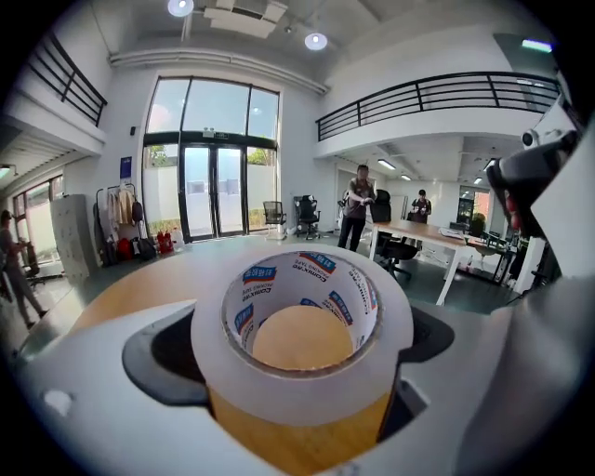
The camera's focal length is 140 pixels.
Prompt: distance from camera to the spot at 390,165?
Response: 3.70 meters

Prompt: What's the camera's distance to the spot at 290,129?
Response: 3.33 meters

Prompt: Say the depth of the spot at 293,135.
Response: 3.42 meters

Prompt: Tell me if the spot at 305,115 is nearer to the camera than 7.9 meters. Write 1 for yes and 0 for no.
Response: 1

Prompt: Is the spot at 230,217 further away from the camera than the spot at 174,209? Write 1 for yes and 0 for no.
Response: 1

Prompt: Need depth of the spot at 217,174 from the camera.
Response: 2.93 meters

